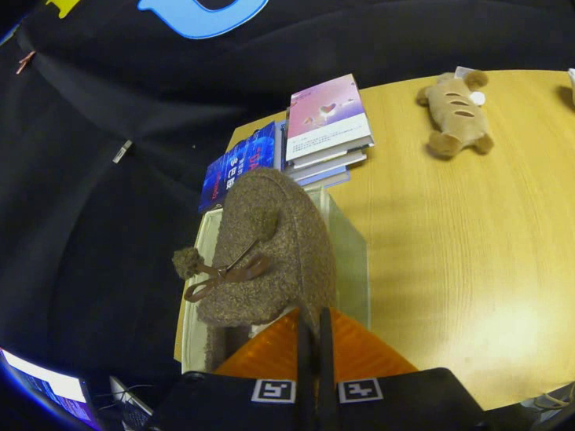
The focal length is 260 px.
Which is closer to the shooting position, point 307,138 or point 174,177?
point 307,138

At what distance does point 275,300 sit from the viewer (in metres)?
0.134

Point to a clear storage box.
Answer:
(350, 255)

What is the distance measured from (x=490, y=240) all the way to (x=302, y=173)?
352 mm

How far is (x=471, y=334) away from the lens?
0.806ft

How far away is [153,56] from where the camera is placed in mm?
578

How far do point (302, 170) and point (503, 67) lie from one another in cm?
70.3

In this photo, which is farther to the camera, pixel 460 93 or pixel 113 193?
pixel 113 193

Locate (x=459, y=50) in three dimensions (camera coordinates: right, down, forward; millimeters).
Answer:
(441, -513, 433)

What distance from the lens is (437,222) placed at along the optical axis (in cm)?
35.4

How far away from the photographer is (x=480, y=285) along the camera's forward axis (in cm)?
27.2

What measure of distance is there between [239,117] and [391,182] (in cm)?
63.5

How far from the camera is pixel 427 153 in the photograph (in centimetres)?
42.0

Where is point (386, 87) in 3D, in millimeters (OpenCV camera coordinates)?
(256, -399, 579)

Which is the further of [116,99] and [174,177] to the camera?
[174,177]

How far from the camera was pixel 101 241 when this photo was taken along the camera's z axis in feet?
2.443

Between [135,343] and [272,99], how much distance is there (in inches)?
43.60

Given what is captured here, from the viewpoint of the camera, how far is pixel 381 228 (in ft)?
1.321

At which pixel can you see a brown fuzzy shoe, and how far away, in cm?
[272, 247], 15.0 cm
